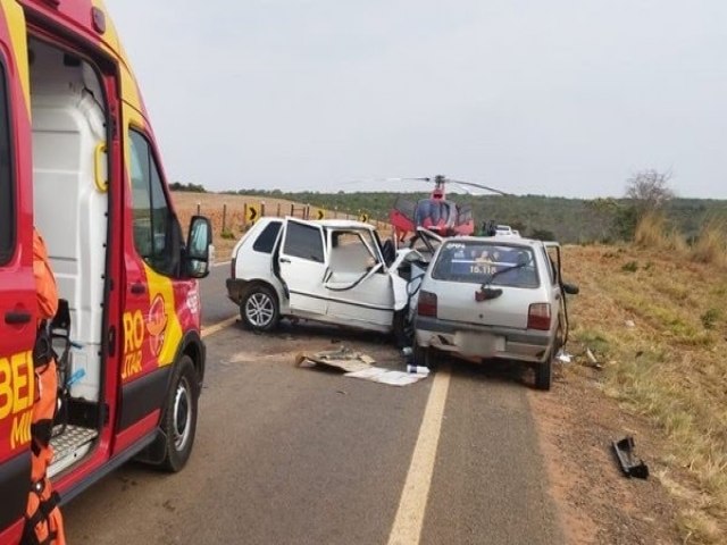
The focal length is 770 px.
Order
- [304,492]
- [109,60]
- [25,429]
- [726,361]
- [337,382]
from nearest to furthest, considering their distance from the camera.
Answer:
[25,429] → [109,60] → [304,492] → [337,382] → [726,361]

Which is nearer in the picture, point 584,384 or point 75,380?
point 75,380

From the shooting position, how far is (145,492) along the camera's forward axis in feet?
15.5

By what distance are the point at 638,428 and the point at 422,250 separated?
602 cm

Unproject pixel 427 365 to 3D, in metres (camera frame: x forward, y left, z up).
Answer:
(8.98, -0.75, -1.08)

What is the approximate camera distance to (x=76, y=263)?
155 inches

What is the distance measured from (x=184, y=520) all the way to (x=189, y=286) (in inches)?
61.2

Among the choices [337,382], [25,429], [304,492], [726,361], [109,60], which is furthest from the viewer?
[726,361]

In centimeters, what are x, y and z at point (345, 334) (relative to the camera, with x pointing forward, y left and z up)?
(1137, 26, -92)

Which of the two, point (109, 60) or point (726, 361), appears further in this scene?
point (726, 361)

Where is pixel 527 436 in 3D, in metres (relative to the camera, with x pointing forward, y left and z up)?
(6.55, -1.40, -1.40)

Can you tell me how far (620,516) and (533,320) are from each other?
3504 mm

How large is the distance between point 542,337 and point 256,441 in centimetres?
364

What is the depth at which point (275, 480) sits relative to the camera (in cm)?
505

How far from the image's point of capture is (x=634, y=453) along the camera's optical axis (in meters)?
6.34

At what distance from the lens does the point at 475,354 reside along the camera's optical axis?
848 centimetres

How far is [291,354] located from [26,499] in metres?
6.55

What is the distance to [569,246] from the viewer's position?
38.9 meters

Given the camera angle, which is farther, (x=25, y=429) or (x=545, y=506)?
(x=545, y=506)

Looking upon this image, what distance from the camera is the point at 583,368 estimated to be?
998cm

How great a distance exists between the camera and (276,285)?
35.2 feet

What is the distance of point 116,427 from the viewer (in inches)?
161

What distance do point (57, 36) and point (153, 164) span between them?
131 centimetres
